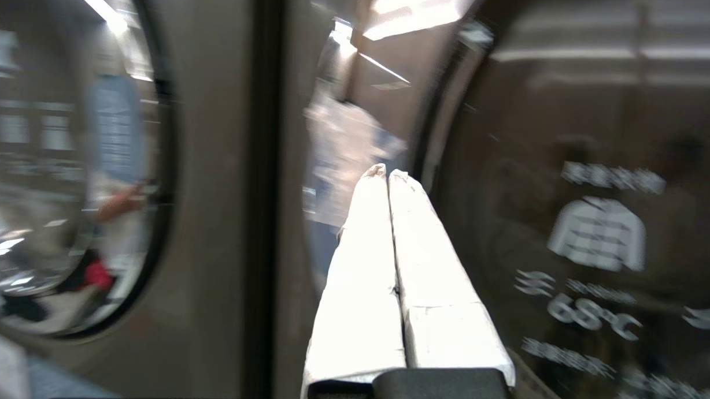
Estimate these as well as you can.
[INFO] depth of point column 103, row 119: 39.8 centimeters
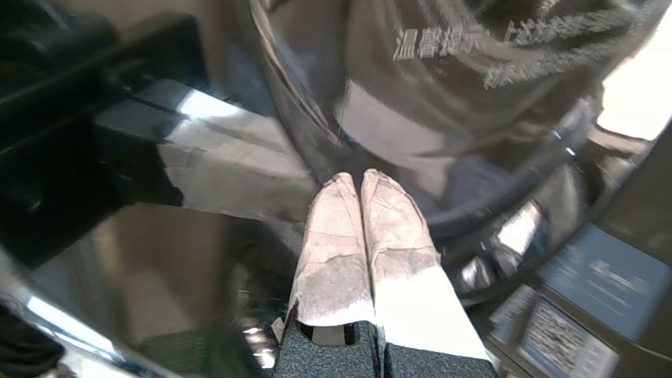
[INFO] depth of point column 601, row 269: 51.9 centimeters
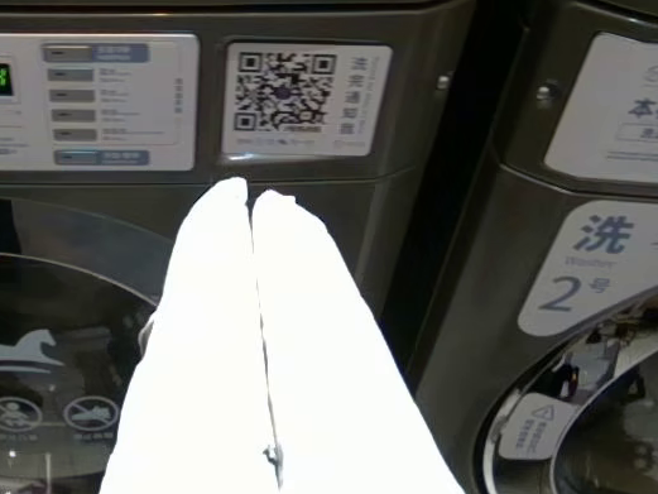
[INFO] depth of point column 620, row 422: 86.1 centimeters
